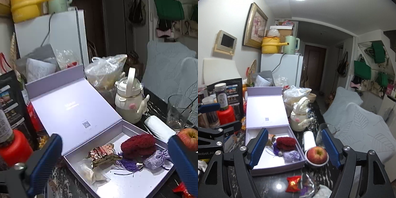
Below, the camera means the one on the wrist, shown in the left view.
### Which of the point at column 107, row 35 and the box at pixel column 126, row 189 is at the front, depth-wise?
The box at pixel column 126, row 189 is nearer the lens.

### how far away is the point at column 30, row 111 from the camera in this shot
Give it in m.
It's 0.49 m away.

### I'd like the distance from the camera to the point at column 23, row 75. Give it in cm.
It's about 62 cm away.

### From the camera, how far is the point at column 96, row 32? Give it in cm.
Maybe 367 cm.

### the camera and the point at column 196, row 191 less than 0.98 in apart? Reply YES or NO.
NO.

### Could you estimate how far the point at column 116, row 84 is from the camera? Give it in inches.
Approximately 19 in.

